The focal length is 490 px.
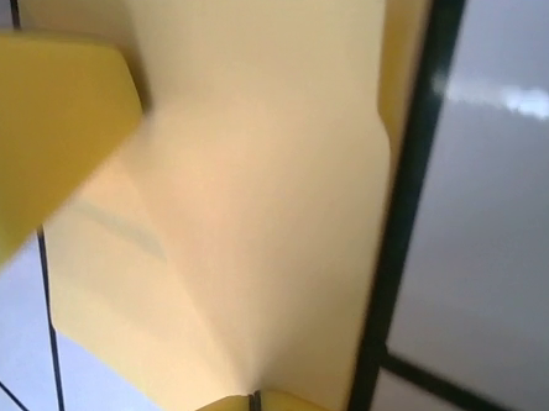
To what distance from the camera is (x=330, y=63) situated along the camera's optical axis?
0.068m

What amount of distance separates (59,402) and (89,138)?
0.117 metres

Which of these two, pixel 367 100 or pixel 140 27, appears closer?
pixel 367 100

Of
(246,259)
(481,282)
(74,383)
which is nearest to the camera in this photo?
(481,282)

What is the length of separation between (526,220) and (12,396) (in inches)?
7.90

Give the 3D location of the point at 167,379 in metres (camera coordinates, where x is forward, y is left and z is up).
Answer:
(0.111, 0.025, -0.041)

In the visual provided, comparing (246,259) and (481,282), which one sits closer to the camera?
(481,282)

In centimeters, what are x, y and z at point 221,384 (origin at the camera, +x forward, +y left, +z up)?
(9.9, 1.1, -3.7)

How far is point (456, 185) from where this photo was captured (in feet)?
0.202

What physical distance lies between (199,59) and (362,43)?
0.097 feet

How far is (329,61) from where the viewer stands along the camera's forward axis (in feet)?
0.224

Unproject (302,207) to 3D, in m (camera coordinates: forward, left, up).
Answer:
(0.077, -0.004, 0.000)

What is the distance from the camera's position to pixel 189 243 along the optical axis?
0.095 m

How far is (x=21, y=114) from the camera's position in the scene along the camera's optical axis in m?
0.069

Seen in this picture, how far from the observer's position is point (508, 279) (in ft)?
0.198

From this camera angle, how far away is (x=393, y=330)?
71mm

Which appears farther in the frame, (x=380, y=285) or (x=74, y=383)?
(x=74, y=383)

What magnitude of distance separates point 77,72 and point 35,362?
0.406 ft

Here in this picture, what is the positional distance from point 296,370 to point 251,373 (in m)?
0.012

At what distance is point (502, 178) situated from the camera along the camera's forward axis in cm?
5.8

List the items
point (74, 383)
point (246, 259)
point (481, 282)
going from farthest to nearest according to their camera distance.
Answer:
point (74, 383), point (246, 259), point (481, 282)

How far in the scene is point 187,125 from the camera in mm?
87
